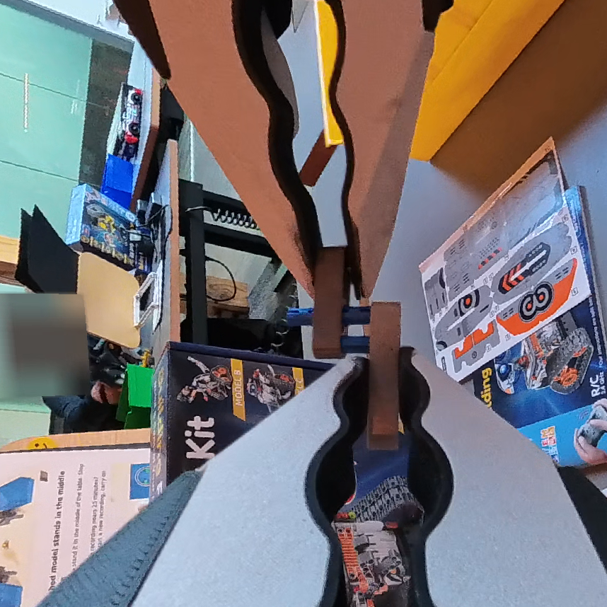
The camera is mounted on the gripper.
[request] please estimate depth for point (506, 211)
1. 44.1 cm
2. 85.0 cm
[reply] 1
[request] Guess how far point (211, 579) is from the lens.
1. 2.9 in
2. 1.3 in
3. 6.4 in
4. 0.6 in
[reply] 1
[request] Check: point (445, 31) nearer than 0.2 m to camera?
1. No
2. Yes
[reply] 1
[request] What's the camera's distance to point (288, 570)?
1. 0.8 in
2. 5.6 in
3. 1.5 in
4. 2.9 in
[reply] 4
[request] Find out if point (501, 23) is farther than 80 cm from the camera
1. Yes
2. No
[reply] 2
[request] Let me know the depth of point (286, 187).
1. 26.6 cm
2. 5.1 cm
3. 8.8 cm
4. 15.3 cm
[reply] 4
